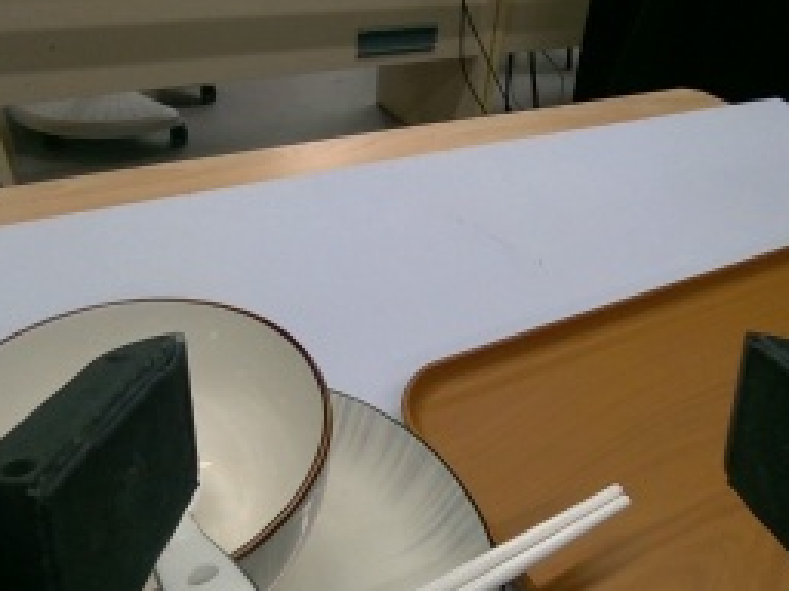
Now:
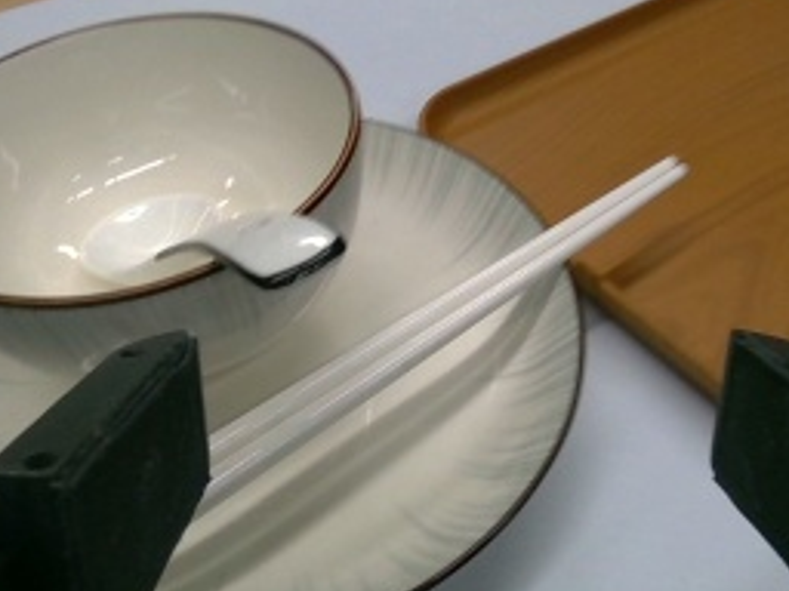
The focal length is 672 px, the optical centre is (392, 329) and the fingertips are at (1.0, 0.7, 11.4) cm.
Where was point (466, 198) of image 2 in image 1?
[428, 490]
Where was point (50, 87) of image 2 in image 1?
[75, 350]
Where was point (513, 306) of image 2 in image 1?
out of view
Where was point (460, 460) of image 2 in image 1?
out of view
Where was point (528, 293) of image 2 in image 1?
out of view
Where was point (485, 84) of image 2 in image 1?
[475, 360]
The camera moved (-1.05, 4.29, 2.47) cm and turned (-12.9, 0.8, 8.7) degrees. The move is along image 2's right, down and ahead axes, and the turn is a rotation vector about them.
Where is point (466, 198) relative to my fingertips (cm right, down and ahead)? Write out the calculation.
In image 1: (428, 490)
Lens distortion: small
With the camera's turn undone = (428, 490) rotated by (12.9, -0.8, -8.7) degrees = (430, 330)
Parallax in y = 330 - 198 = 132 px
Pixels from centre = 330 - 329 = 1 px
Depth = (focal length * move down - pixels from centre * move ahead) / parallax = (672 * 4.29 - 1 * 2.47) / 132 = (2882.88 - 2.47) / 132 = 2880.41 / 132 = 21.8 cm
Right of the camera = (x - centre x) * depth / focal length = (466 - 392) * 21.8 / 672 = 2.4 cm
Down from the camera = (y - centre y) * depth / focal length = (198 - 329) * 21.8 / 672 = -4.2 cm
From the fingertips = (right, down, depth) - fingertips = (2.4, -4.2, 21.8) - (1.0, 0.7, 11.4) = (1.4, -4.9, 10.4) cm
Between the fingers? no
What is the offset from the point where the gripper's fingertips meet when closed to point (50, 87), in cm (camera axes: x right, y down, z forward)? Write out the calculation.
In image 1: (75, 350)
Lens distortion: small
With the camera's turn undone = (75, 350) rotated by (12.9, -0.8, -8.7) degrees = (55, 247)
Parallax in y = 247 - 87 = 160 px
Pixels from centre = 247 - 329 = -82 px
Depth = (focal length * move down - pixels from centre * move ahead) / parallax = (672 * 4.29 - (-82) * 2.47) / 160 = (2882.88 - (-202.54)) / 160 = 3085.42 / 160 = 19.3 cm
Right of the camera ~ -10.0 cm
Down from the camera ~ -7.0 cm
From the fingertips = (right, down, depth) - fingertips = (-10.0, -7.0, 19.3) - (1.0, 0.7, 11.4) = (-11.0, -7.7, 7.9) cm
Between the fingers? no
